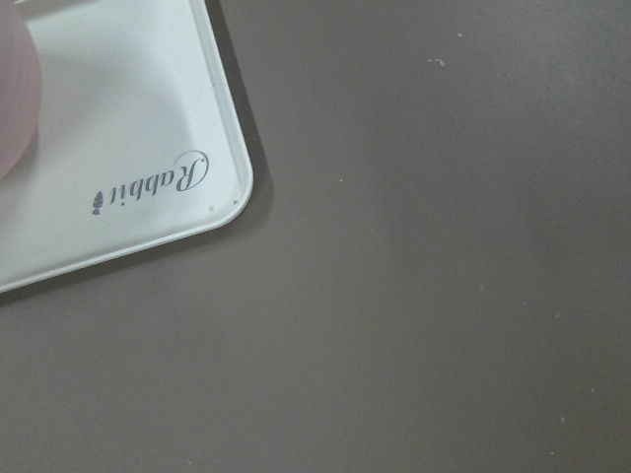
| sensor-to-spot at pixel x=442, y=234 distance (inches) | 11.4 |
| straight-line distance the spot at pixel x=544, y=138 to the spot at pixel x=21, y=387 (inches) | 14.8 |
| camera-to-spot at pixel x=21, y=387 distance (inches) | 11.7 |
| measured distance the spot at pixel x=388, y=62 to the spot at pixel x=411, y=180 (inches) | 3.4 |
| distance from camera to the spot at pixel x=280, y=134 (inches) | 12.3 |
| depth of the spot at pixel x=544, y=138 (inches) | 11.7 |
